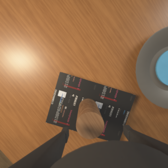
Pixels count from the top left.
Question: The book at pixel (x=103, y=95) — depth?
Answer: roughly 22.9 cm

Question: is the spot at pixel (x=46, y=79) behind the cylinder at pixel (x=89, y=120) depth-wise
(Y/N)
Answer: Y

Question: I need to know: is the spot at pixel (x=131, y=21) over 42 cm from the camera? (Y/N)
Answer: N

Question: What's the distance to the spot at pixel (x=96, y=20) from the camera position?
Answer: roughly 23.0 cm

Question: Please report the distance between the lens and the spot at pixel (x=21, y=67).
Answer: roughly 24.0 cm

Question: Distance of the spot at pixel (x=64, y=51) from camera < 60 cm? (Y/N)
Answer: Y

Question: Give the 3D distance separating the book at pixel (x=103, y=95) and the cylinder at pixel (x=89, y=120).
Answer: roughly 9.2 cm

